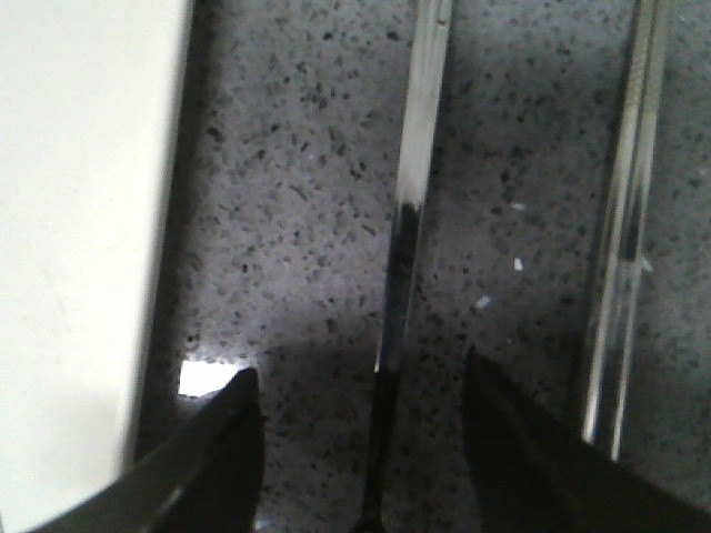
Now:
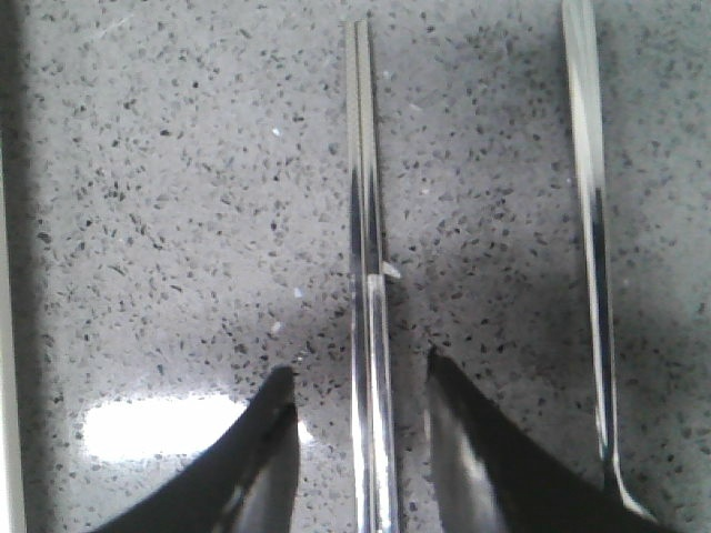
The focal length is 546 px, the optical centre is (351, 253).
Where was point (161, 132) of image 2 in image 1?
[388, 34]
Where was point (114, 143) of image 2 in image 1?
[327, 36]
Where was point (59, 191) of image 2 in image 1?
[245, 80]
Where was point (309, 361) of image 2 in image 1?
[517, 352]
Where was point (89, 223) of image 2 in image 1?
[275, 128]
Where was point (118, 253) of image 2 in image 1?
[304, 172]
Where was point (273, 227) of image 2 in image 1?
[504, 178]
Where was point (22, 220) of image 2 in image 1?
[192, 106]
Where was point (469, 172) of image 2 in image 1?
out of view
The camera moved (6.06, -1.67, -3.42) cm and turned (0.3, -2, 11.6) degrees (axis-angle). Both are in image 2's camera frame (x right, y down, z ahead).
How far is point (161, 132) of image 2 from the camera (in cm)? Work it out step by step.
Match in image 1: (388, 34)
Lens distortion: small
Corrected for the turn = (388, 34) rotated by (-0.3, 2, -11.6) degrees = (362, 32)
Parallax in x = 362 − 161 = 201 px
Pixels from centre = 362 − 351 = 11 px
Depth = (focal length × move right − pixels from centre × move ahead) / parallax = (546 × 6.06 − 11 × (-3.42)) / 201 = (3308.76 − (-37.62)) / 201 = 3346.38 / 201 = 16.6 cm
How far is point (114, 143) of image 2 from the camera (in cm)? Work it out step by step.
Match in image 1: (327, 36)
Lens distortion: small
Corrected for the turn = (327, 36) rotated by (-0.3, 2, -11.6) degrees = (303, 47)
Parallax in x = 303 − 114 = 189 px
Pixels from centre = 303 − 351 = -48 px
Depth = (focal length × move right − pixels from centre × move ahead) / parallax = (546 × 6.06 − (-48) × (-3.42)) / 189 = (3308.76 − 164.16) / 189 = 3144.6 / 189 = 16.6 cm
